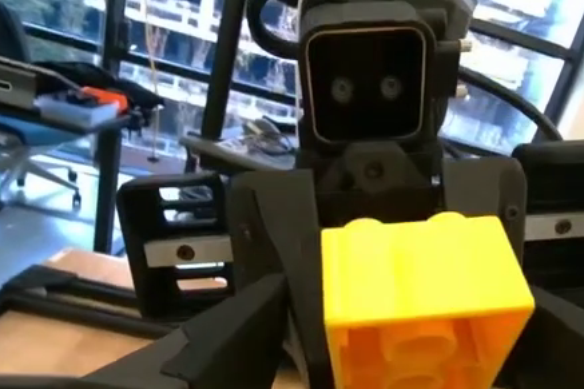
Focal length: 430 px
finger-to-block at (425,316) gap (cm)	4
